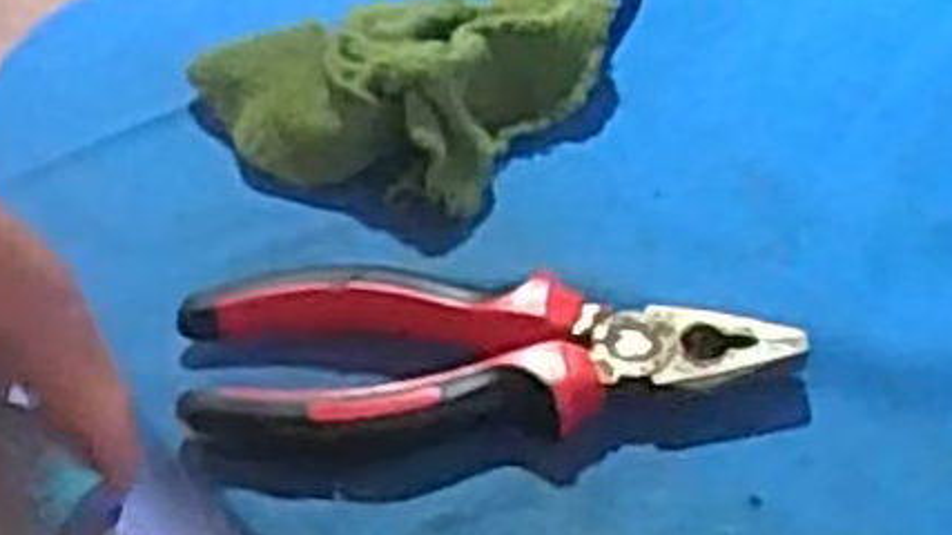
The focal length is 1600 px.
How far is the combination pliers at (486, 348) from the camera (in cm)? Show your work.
Edges: (181, 336), (808, 336)
Physical span across the line of sight: about 16.6 cm
Apparent span = 808 - 181 = 627 px
Depth = focal length * physical span / apparent span = 1600 * 16.6 / 627 = 42.4 cm
